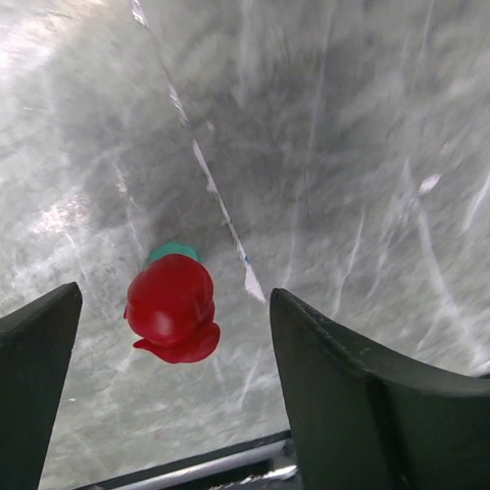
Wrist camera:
Query: Find the distance between the red toy at pixel (x=168, y=310) and the camera.
(A) 14.1 cm
(B) 8.3 cm
Result: (A)
